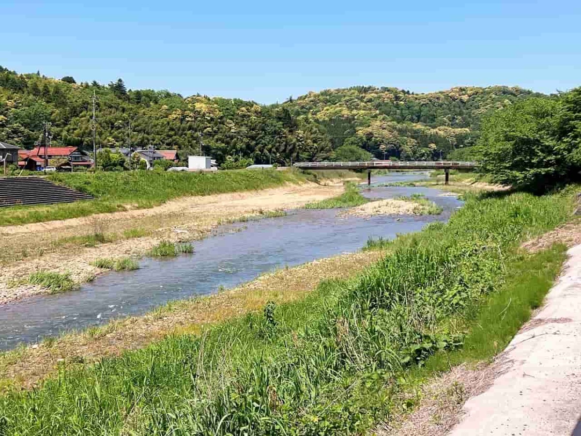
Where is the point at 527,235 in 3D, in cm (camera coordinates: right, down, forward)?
(903, 67, 1914)

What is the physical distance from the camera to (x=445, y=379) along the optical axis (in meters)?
8.17

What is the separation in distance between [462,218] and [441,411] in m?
25.1

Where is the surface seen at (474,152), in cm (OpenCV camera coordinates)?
(1661, -589, 4550)

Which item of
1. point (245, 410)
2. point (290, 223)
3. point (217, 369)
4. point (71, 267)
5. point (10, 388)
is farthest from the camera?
point (290, 223)

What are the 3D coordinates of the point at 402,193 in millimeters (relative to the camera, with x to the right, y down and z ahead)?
(16756, -3744, 75562)

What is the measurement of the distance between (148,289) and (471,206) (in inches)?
1025

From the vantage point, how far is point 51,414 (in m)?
8.25

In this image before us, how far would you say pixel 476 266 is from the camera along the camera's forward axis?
14.2 metres

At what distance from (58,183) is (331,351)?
146 ft

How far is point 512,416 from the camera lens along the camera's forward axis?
20.7 ft

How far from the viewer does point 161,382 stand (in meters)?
9.38

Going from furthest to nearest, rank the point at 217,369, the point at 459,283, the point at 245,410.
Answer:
the point at 459,283 > the point at 217,369 > the point at 245,410

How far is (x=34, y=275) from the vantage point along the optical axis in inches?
833

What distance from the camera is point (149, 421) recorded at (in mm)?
7039

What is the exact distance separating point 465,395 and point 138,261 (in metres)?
21.8

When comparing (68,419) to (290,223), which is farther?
(290,223)

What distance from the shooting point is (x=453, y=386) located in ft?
25.5

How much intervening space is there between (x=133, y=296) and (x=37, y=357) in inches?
268

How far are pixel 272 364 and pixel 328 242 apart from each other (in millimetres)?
24814

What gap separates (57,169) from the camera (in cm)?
7131

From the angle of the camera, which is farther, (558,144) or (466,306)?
(558,144)
